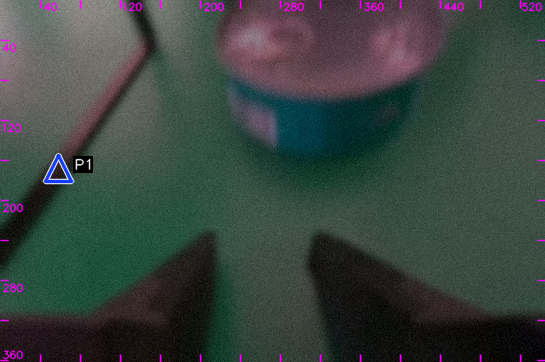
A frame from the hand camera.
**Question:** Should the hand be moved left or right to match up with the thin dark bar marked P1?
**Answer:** left

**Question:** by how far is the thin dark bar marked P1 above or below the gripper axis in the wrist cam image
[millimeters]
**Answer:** 13 millimeters up

